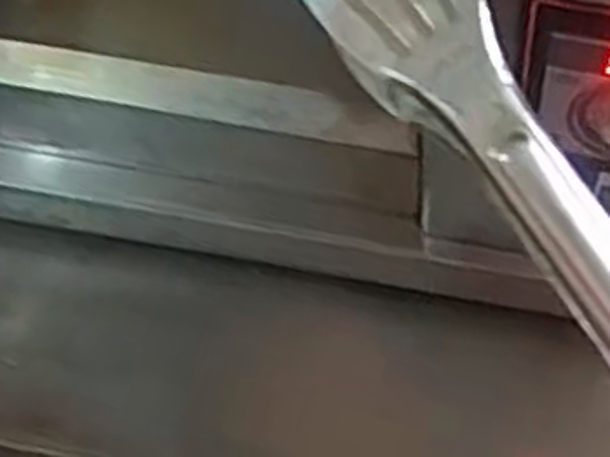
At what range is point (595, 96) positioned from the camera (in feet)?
1.736

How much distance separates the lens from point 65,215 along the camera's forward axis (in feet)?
2.617

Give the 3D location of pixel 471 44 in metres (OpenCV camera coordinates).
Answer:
(0.046, -0.051, 0.307)

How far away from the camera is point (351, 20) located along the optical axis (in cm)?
31.6

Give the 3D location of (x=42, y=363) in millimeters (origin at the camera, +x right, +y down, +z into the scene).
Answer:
(-176, 91, 786)

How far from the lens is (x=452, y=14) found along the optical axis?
1.013ft

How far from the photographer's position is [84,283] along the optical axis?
0.805m

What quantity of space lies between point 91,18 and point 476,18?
1.203 ft

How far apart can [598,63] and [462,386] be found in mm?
371

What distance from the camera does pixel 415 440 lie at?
83.0 centimetres

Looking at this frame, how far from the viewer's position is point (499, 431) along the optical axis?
82.0cm

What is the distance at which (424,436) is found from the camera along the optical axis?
2.724 ft

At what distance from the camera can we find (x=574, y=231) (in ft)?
1.007

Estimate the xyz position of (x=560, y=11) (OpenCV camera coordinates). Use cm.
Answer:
(11.5, -9.8, 49.6)
